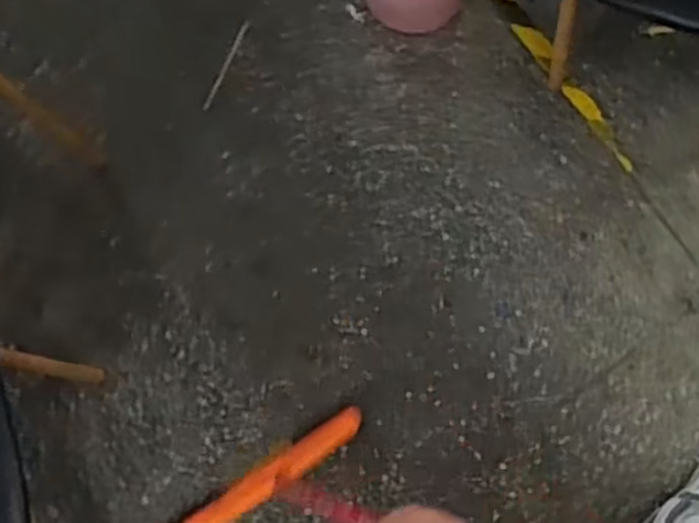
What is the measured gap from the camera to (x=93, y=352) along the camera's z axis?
1.428 m

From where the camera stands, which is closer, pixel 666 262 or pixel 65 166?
pixel 666 262

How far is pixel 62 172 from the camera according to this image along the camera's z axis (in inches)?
59.63

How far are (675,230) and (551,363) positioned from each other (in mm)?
317

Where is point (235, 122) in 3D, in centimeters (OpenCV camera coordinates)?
(-19.2, -24.1, 150.6)

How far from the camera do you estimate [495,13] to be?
4.990ft

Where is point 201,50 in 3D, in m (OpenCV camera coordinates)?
(-0.258, -0.378, 1.565)

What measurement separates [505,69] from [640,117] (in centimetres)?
25.3

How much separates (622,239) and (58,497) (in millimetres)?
1010

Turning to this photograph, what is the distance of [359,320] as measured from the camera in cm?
140.2

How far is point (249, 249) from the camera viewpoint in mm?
1458

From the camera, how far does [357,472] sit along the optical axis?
4.442ft

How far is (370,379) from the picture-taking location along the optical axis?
4.529 ft

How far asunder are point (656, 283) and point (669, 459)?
292mm

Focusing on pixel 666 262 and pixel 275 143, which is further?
pixel 275 143

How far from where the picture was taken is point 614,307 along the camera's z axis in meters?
1.345

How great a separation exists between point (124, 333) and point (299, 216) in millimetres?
343

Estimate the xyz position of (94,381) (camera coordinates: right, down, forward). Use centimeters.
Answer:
(-40.6, 19.6, 142.1)

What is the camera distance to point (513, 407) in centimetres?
132.6

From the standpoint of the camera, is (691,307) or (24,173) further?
(24,173)

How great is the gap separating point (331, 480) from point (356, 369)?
183mm
